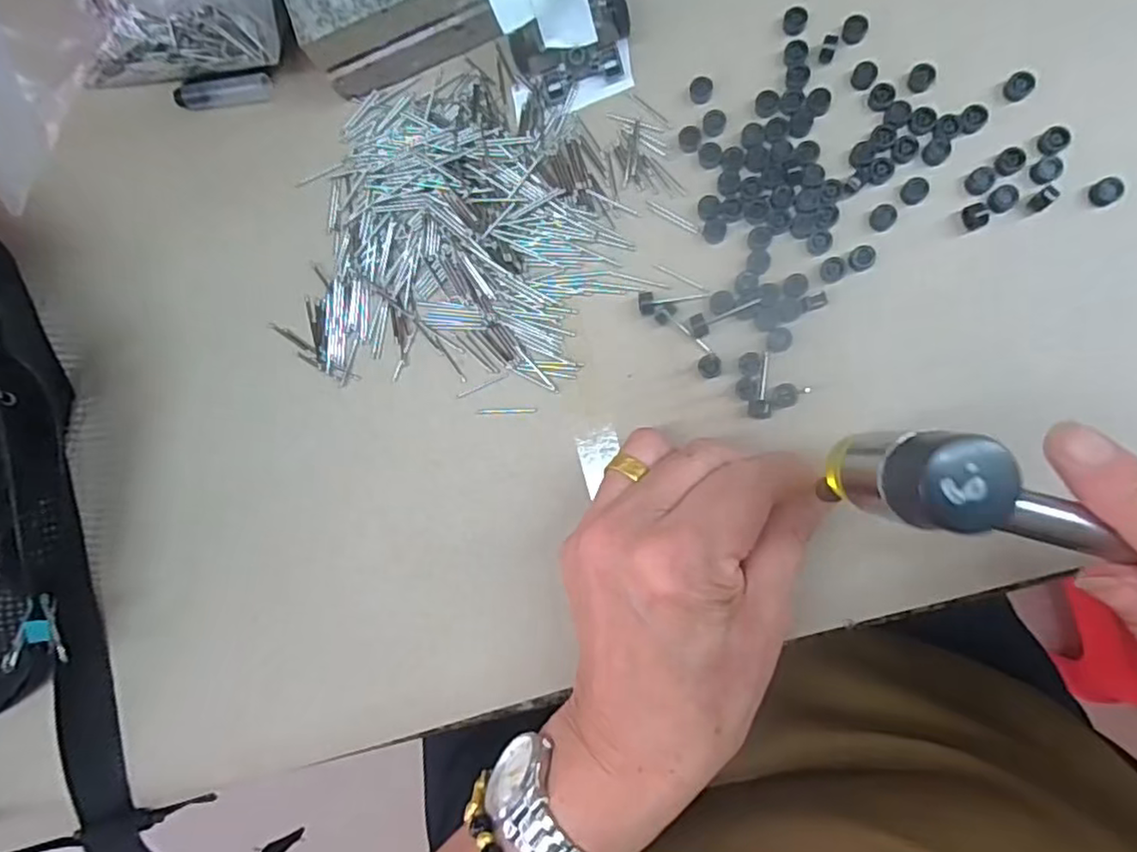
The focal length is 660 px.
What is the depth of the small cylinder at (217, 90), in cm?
29.9
